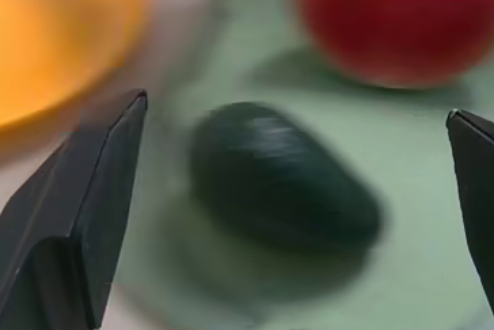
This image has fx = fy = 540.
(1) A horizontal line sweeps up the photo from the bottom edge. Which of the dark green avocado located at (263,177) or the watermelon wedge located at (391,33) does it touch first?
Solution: The dark green avocado
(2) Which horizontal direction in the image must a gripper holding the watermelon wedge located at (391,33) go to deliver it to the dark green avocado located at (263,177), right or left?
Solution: Left
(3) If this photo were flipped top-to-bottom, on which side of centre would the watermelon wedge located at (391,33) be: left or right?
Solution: Right
